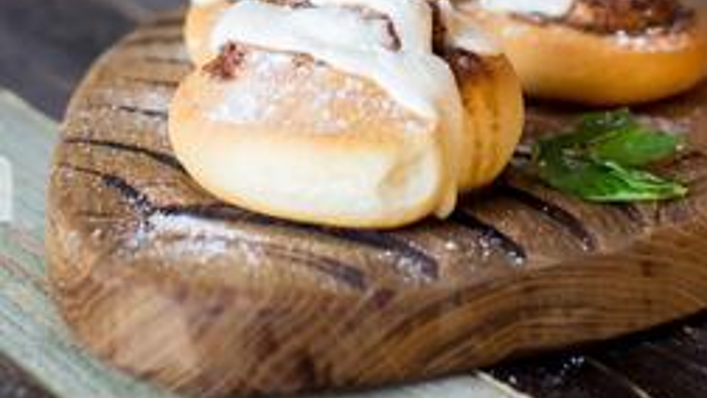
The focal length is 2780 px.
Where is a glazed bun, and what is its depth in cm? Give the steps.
Position in the image: (346, 107)
Edges: (169, 113), (520, 102)
Size in the image = sqrt((520 - 169)^2 + (113 - 102)^2) = 351 px
Physical size ≈ 8.8 cm
Distance from the camera = focal length * physical size / size in the image = 2780 * 8.8 / 351 = 69.7 cm
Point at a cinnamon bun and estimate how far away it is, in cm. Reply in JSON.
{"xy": [598, 32], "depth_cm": 79.3}
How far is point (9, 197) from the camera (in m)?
0.773
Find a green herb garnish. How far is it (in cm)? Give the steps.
Position in the image: (610, 158)
Edges: (531, 155), (674, 155)
Size in the image = 674 - 531 = 143 px
Physical size ≈ 3.8 cm
Distance from the camera = focal length * physical size / size in the image = 2780 * 3.8 / 143 = 73.9 cm
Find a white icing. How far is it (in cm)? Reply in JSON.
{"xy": [363, 51], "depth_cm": 70.5}
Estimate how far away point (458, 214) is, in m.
0.714
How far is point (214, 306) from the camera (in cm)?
66.5
